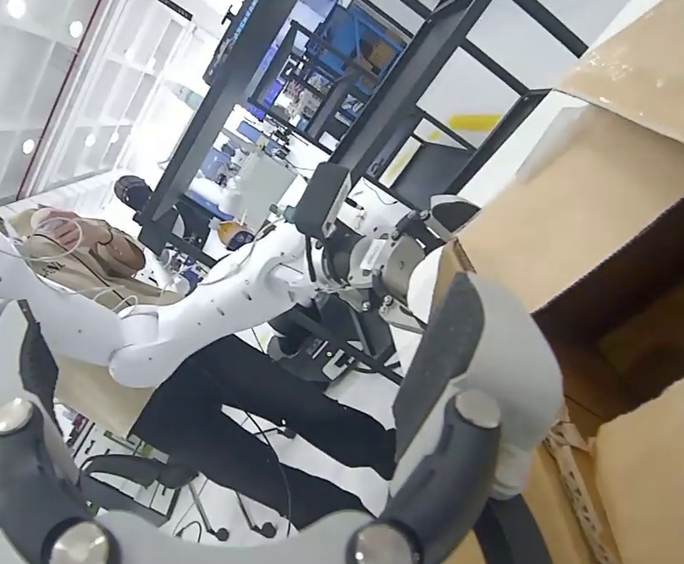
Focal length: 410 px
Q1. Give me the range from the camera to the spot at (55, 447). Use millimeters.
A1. 69 millimeters or so.

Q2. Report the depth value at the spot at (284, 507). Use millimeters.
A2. The camera is 927 millimeters from the spot at (284, 507).

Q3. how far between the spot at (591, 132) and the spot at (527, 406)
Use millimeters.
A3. 264 millimeters or so.

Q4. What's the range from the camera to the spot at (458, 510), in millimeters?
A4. Roughly 69 millimeters.

